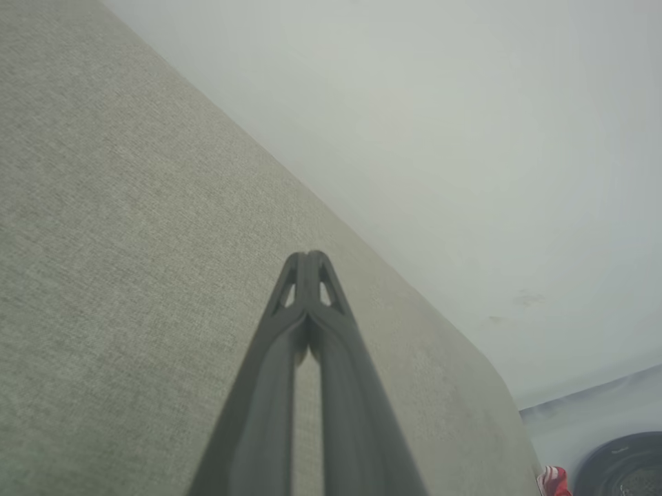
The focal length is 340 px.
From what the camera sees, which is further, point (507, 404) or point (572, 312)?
point (572, 312)

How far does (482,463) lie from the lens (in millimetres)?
360

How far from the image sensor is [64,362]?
0.138 metres

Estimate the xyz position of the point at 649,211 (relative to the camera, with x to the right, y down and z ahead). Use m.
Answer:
(0.645, -0.073, 0.667)

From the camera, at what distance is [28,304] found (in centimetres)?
13.7

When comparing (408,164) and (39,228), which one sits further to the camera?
(408,164)

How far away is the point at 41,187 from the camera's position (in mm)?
164

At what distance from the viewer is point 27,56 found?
0.198 metres

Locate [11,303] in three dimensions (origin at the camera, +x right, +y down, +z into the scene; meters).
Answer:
(-0.133, 0.023, 0.133)

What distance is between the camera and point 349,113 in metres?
0.569

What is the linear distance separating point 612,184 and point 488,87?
1.088ft

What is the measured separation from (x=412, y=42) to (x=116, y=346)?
21.58 inches

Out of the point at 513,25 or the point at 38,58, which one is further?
the point at 513,25

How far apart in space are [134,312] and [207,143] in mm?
181

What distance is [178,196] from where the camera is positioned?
232mm

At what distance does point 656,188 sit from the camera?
2.084 ft

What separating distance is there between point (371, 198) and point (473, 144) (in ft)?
0.673
